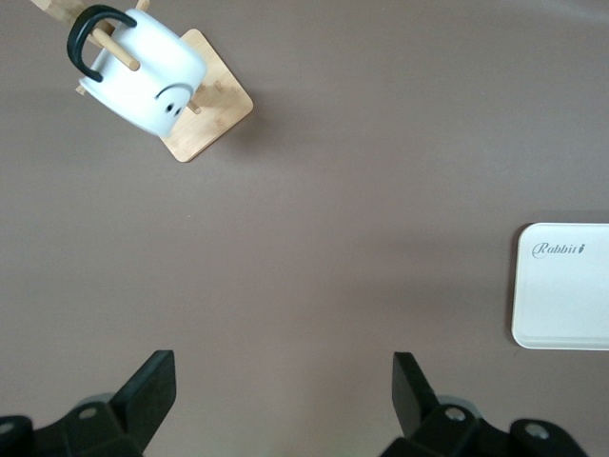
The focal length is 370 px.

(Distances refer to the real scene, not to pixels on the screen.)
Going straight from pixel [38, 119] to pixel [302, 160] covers 18.2 in.
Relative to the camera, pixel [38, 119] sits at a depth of 24.8 in.
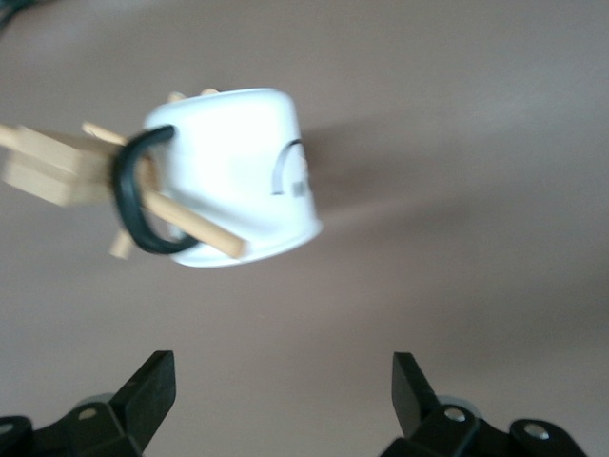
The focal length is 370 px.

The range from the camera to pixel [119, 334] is 20.4 in.
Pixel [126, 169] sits 7.1 in from the camera.
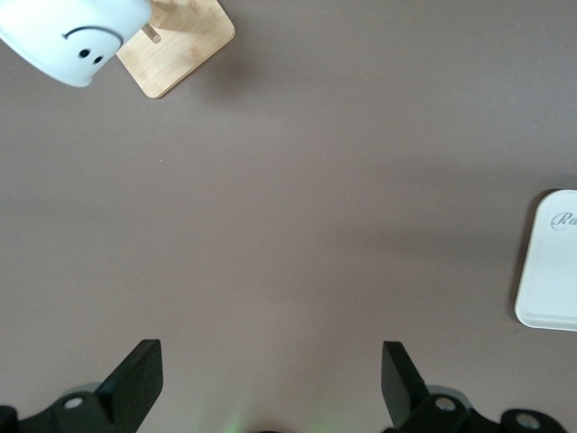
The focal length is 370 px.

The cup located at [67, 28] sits 10.5 in from the camera.
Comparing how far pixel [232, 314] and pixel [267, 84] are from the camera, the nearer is pixel [267, 84].
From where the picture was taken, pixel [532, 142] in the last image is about 20.5 in away.
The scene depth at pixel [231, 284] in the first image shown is 25.7 in.
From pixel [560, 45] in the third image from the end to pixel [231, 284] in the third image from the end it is 26.5 in.
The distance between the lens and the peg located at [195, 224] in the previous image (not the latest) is 6.7 in.
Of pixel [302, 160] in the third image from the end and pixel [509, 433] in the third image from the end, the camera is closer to pixel [509, 433] in the third image from the end.
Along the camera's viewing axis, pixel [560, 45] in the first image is 23.3 in out.
